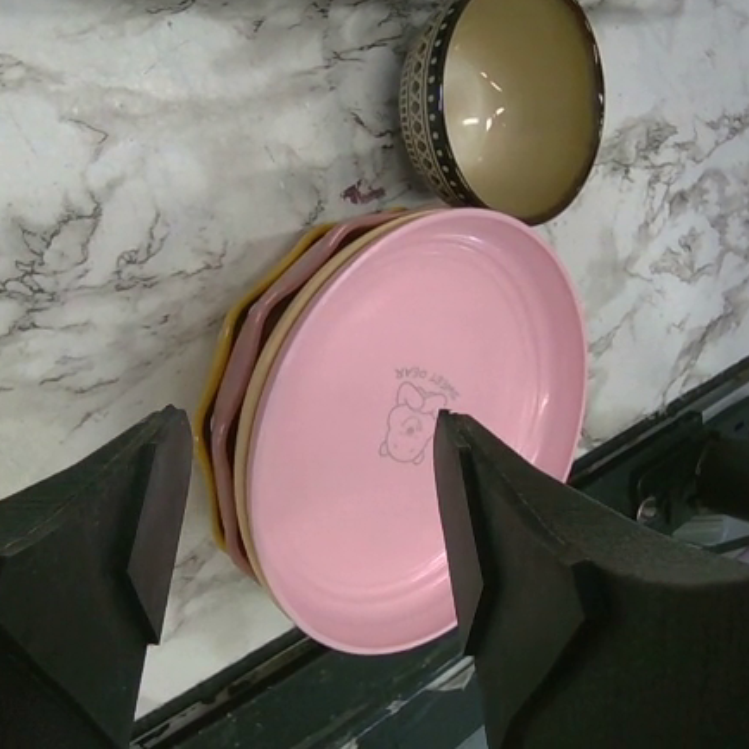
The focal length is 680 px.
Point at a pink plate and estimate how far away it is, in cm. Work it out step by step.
Pixel: (458, 316)
Edges: (278, 602), (547, 245)
Size in the image = √((547 - 278)² + (602 - 245)²) = 447 px
Physical size ≈ 19.2 cm
Depth = focal length × physical size / size in the image = 680 × 19.2 / 447 = 29.2 cm
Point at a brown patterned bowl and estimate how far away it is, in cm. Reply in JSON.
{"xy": [503, 83], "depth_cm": 34.7}
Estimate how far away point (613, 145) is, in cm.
44.2
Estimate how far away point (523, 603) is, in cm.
8.4
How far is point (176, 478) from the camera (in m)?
0.137
